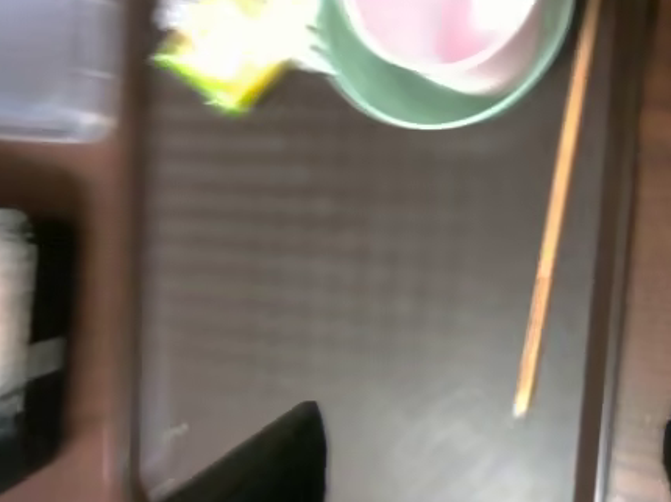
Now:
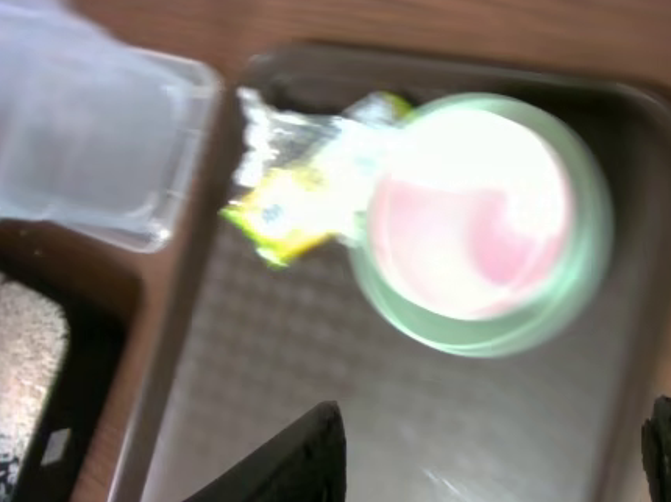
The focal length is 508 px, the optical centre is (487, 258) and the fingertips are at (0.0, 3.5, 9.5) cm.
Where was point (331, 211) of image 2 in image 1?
[280, 32]
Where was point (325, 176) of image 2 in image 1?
out of view
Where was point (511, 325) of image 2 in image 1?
[497, 99]
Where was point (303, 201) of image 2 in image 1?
[246, 27]
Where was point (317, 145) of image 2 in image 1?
out of view
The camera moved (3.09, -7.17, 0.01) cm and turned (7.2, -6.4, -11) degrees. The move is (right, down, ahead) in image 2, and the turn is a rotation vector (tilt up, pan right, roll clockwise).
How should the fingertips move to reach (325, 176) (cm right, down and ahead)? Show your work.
Match in image 1: out of view, so can't triangulate
Depth ~ 27.2 cm
Right of the camera = (x - centre x) * depth / focal length = (325 - 487) * 27.2 / 508 = -8.7 cm
Down from the camera = (y - centre y) * depth / focal length = (176 - 258) * 27.2 / 508 = -4.4 cm
Offset = (right, down, depth) - fingertips = (-8.7, -4.4, 27.2) - (0.0, 3.5, 9.5) = (-8.7, -7.9, 17.7) cm
If I closed now, would that point be between the fingertips? no
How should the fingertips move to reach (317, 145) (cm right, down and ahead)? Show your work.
Match in image 1: out of view, so can't triangulate
Depth ~ 27.7 cm
Right of the camera = (x - centre x) * depth / focal length = (317 - 487) * 27.7 / 508 = -9.3 cm
Down from the camera = (y - centre y) * depth / focal length = (145 - 258) * 27.7 / 508 = -6.2 cm
Offset = (right, down, depth) - fingertips = (-9.3, -6.2, 27.7) - (0.0, 3.5, 9.5) = (-9.3, -9.7, 18.2) cm
If I closed now, would that point be between the fingertips? no
